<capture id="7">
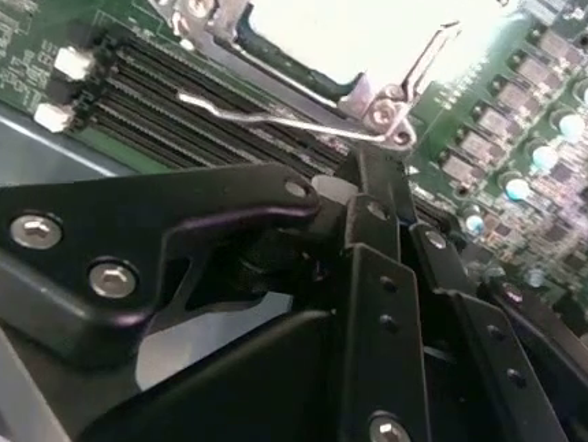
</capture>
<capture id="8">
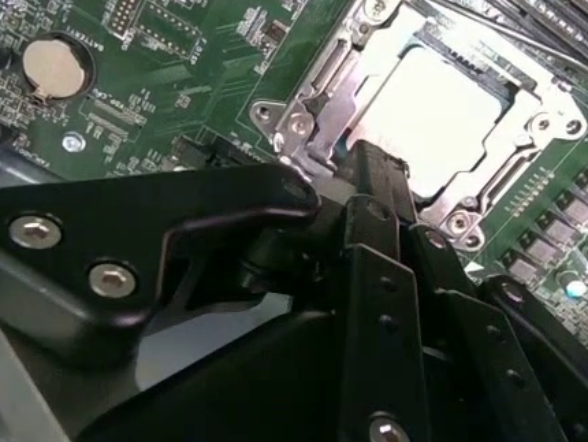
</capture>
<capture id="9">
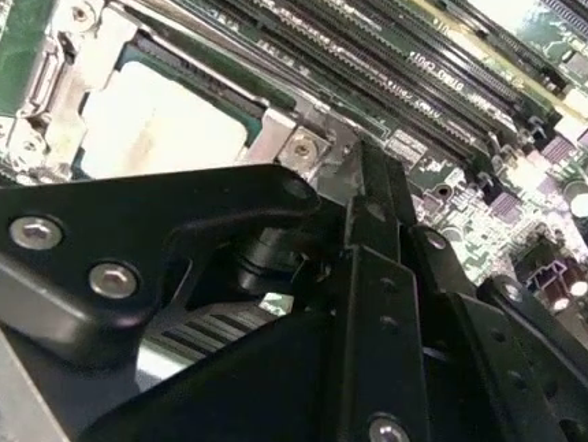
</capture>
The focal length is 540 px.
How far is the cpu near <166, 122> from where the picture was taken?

0.159 meters.

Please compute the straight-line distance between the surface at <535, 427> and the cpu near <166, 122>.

0.125 meters.

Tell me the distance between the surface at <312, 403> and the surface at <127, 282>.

0.029 meters.

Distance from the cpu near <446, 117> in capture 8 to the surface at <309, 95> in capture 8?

0.047 meters.

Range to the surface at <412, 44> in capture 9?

0.142 meters.

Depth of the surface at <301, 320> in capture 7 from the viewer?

0.086 meters.

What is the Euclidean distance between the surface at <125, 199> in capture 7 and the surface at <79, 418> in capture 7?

0.034 meters.

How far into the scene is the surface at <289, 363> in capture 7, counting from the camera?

0.077 meters.

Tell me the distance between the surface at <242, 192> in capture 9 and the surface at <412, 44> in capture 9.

0.071 meters.

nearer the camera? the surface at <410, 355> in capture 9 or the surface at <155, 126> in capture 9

The surface at <410, 355> in capture 9.

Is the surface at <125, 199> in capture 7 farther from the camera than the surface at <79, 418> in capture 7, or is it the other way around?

The surface at <125, 199> in capture 7.

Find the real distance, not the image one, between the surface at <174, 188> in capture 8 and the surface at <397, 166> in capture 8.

0.078 meters.

